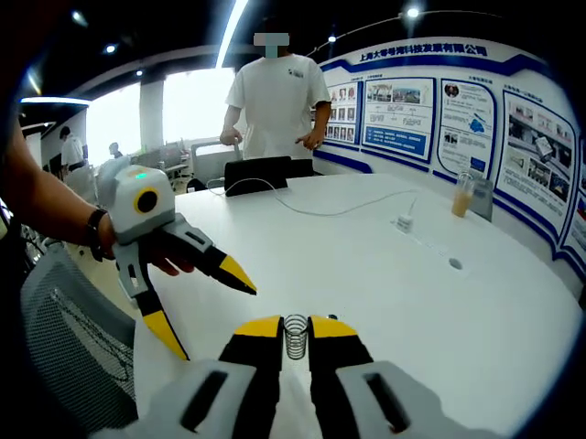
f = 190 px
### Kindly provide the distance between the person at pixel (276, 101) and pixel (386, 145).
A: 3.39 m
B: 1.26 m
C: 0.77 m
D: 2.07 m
D

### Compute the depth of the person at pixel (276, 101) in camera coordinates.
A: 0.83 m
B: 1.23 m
A

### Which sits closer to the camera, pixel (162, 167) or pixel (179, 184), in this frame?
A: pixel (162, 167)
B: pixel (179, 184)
A

